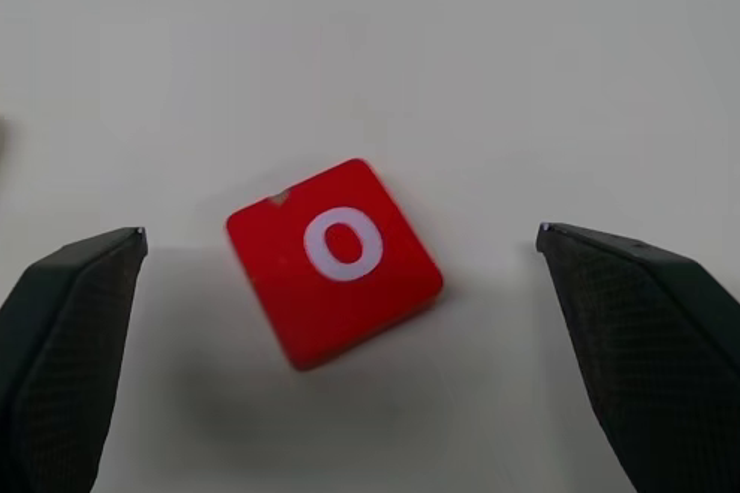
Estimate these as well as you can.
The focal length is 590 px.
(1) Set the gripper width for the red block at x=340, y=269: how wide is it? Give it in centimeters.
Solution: 3.0 centimeters
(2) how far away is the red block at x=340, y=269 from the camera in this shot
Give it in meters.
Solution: 0.106 meters
